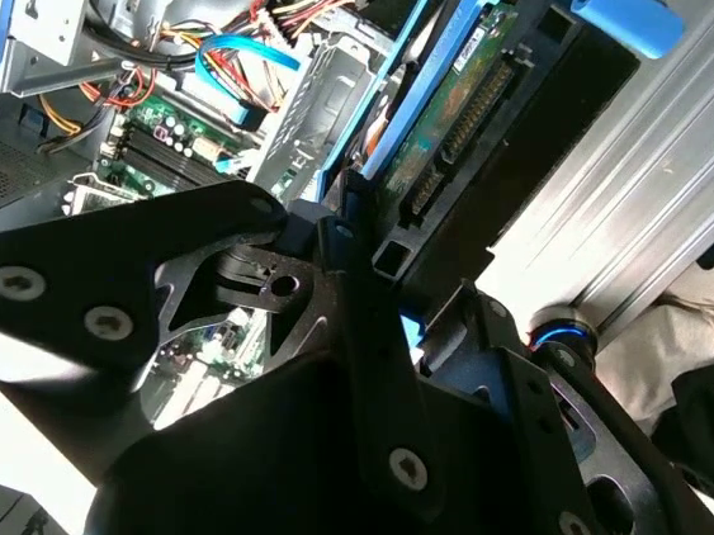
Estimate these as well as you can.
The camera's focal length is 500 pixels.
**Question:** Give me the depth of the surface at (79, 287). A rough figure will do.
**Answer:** From where the picture was taken, the surface at (79, 287) is about 3 inches away.

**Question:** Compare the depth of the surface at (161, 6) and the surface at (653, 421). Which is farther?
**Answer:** Between the surface at (653, 421) and the surface at (161, 6), the one that lies farther from the camera is the surface at (653, 421).

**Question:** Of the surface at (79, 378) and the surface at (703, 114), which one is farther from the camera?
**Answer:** Looking at the surface at (703, 114) and the surface at (79, 378), the one further back is the surface at (703, 114).

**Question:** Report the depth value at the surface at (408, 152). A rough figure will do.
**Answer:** The depth of the surface at (408, 152) is 5 inches.

